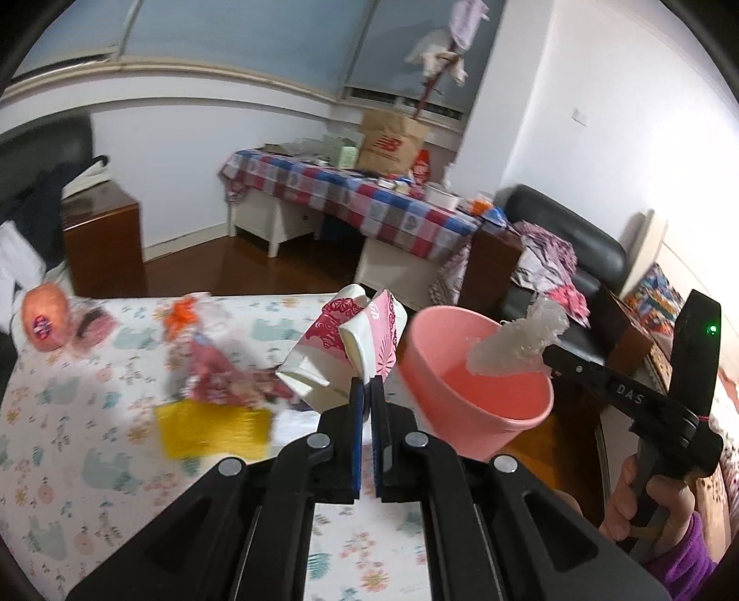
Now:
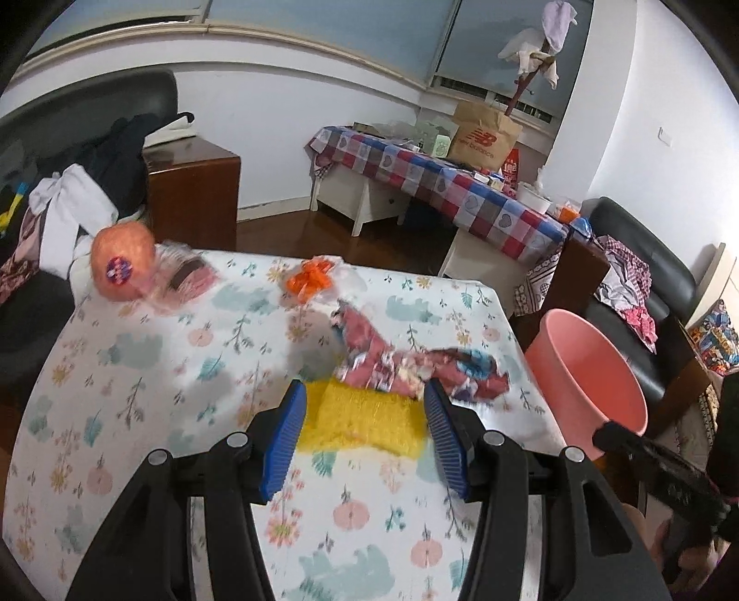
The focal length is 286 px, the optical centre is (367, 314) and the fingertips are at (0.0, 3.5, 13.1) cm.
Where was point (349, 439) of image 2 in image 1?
[202, 447]
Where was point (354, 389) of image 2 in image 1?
[198, 406]
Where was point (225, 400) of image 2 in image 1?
[122, 422]
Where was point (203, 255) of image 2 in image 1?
[103, 305]
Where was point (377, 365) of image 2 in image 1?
[210, 385]
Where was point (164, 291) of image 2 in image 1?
[75, 340]
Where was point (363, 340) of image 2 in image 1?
[200, 365]
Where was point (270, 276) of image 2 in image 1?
[156, 316]
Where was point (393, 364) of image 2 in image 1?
[225, 382]
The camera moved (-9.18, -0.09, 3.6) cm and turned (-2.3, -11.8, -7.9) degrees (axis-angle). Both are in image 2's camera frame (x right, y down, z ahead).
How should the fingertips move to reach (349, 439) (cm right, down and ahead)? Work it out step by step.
Same point in image 1: (202, 447)
Lens distortion: too large to triangulate
Depth ≈ 16.5 cm
Right of the camera ≈ -1.1 cm
Down from the camera ≈ 7.8 cm
From the fingertips = (right, down, depth) − fingertips = (-1.1, 7.8, 16.5) − (0.0, 3.5, 13.1) = (-1.1, 4.3, 3.4) cm
Would the fingertips close on that exact spot? no
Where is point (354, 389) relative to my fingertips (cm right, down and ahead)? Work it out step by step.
Same point in image 1: (198, 406)
Lens distortion: too large to triangulate
Depth ≈ 18.9 cm
Right of the camera = (x − centre x) × depth / focal length = (354 − 367) × 18.9 / 286 = -0.9 cm
Down from the camera = (y − centre y) × depth / focal length = (389 − 314) × 18.9 / 286 = 5.0 cm
From the fingertips = (right, down, depth) − fingertips = (-0.9, 5.0, 18.9) − (0.0, 3.5, 13.1) = (-0.9, 1.5, 5.8) cm
Would the fingertips close on that exact spot? no
